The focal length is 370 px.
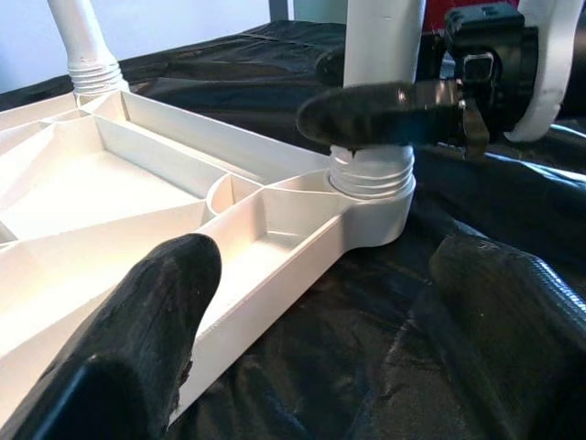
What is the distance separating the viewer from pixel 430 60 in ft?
0.59

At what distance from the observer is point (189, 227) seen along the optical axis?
0.20 meters

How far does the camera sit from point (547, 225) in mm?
220

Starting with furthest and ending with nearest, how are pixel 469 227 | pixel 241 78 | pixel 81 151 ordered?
pixel 241 78 > pixel 81 151 > pixel 469 227

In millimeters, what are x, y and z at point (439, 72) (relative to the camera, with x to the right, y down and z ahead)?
(71, -73, 185)

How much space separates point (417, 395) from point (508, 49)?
143 millimetres

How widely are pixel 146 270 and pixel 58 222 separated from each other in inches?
7.51

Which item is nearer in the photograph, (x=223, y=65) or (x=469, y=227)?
(x=469, y=227)

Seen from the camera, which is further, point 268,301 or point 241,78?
point 241,78

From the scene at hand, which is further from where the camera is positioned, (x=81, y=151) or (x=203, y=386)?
(x=81, y=151)

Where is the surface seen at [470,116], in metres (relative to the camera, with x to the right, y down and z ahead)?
(0.072, -0.043, 0.155)

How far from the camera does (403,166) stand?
7.64 inches

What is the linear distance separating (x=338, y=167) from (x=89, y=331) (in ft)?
0.52

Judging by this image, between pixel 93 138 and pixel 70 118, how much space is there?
3.9cm

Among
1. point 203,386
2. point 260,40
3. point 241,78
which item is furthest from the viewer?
point 260,40

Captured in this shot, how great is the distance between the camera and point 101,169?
10.95 inches

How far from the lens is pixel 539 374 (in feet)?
0.21

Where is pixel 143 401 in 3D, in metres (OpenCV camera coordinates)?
(-0.026, 0.030, 0.062)

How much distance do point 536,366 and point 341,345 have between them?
0.11 metres

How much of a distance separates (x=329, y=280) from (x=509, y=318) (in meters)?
0.13

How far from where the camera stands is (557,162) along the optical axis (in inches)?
10.68

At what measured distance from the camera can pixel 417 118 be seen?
0.528 ft

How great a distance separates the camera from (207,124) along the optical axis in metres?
0.29
